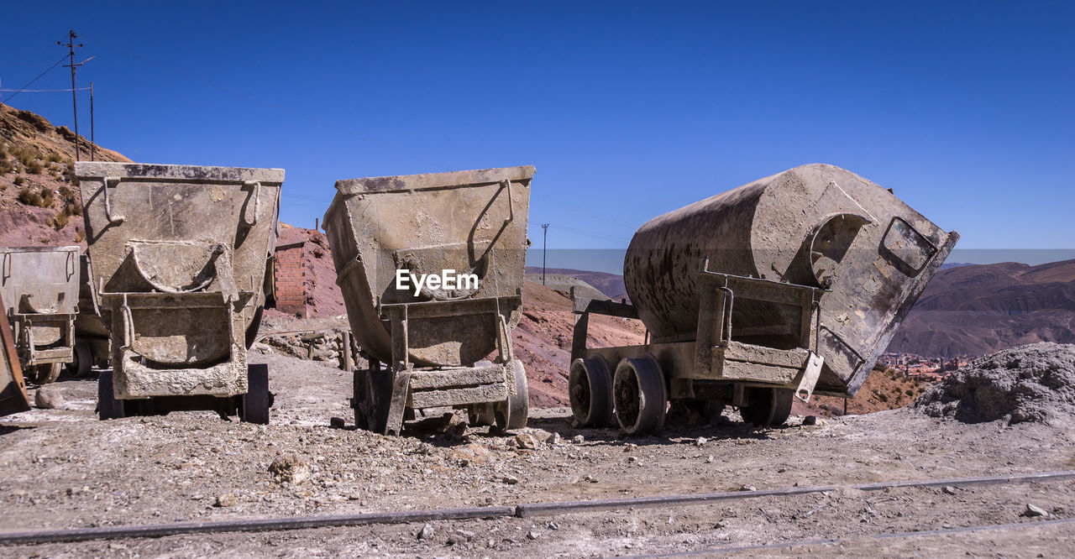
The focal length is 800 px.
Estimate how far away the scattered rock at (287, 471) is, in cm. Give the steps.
Edges: (268, 469), (310, 469)
Real size ≈ 29.8 cm
Size in the image = 310 - 268 = 42 px
Distance = focal length * real size / size in the image = 800 * 29.8 / 42 = 567.6 cm
